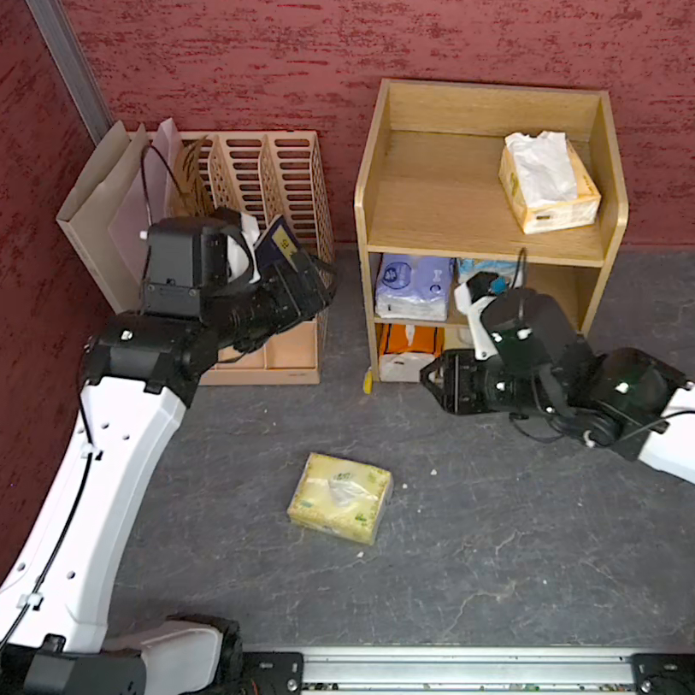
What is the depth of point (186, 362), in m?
0.488
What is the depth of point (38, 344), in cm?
89.9
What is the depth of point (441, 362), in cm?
66.2
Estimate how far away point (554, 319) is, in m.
0.526
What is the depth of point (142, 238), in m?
0.521
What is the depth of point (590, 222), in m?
0.804
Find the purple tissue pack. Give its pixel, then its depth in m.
(408, 286), 0.869 m
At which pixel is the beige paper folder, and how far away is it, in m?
(112, 177), 0.899 m
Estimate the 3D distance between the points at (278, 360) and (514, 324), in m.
0.623
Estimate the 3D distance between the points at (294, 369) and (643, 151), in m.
0.715
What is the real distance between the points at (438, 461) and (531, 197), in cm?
43.1
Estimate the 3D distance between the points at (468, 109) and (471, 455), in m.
0.521
